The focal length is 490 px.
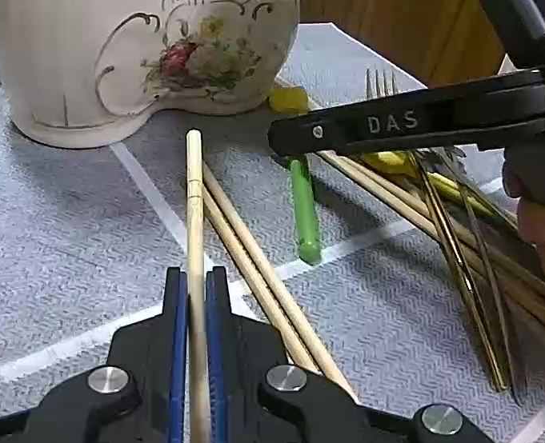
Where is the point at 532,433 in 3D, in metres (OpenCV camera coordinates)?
(0.106, 0.085, 0.163)

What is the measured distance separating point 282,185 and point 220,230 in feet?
0.161

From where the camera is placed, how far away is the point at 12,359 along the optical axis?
5.56 inches

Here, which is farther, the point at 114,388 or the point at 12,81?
the point at 12,81

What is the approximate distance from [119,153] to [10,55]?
72 mm

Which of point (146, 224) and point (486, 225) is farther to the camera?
point (486, 225)

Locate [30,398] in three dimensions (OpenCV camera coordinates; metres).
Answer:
(-0.073, 0.058, 0.134)

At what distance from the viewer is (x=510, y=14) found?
14.0 cm

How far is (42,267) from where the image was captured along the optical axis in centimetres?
17.1

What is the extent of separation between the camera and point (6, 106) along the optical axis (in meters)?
0.235

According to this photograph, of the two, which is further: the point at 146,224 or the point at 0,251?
the point at 146,224

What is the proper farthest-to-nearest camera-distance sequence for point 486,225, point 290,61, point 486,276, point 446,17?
point 446,17 → point 290,61 → point 486,225 → point 486,276

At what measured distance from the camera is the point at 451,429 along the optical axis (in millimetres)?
70

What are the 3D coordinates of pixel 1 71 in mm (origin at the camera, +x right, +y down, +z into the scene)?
(-125, -69, 196)

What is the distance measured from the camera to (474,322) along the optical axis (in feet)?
0.650

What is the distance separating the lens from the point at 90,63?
185mm

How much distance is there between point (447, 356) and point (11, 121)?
0.236 meters

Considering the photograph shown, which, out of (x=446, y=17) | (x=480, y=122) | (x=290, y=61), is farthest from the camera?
(x=446, y=17)

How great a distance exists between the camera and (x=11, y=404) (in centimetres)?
13.0

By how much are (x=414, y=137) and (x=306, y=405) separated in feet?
0.378

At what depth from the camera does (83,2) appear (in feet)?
0.546

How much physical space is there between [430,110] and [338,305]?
0.271ft

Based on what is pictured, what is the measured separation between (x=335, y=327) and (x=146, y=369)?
0.111 meters
